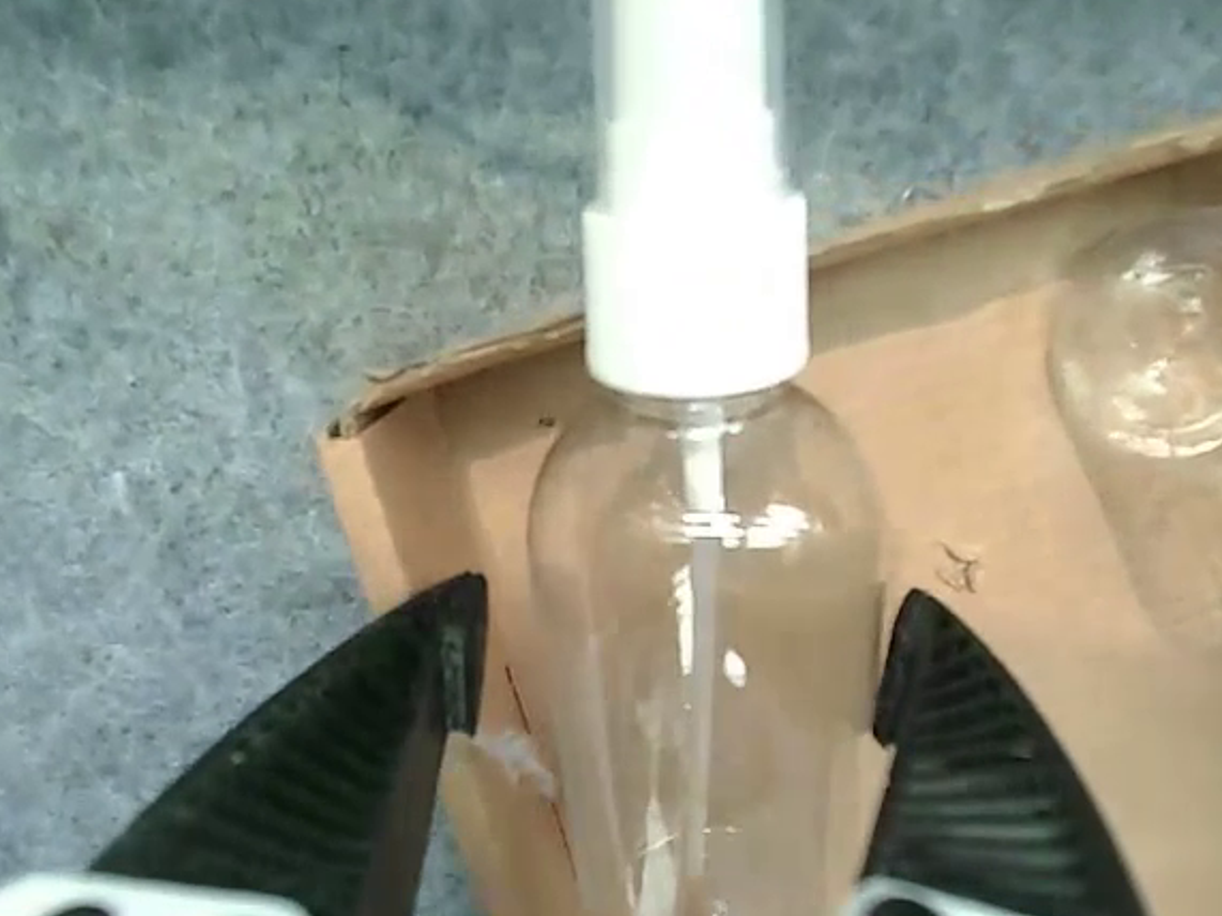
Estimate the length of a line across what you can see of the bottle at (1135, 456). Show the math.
True size ~ 5.8 cm
Edge pixels: (1135, 230), (1135, 589)
Size in the image = 589 - 230 = 359 px
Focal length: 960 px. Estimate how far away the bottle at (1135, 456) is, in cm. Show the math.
Depth = focal length * true size / size in the image = 960 * 5.8 / 359 = 15.5 cm
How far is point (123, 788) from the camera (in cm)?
16.3
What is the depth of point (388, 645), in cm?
11.0
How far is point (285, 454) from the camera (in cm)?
15.3
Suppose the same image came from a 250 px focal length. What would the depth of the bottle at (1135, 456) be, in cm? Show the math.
Depth = focal length * true size / size in the image = 250 * 5.8 / 359 = 4.0 cm
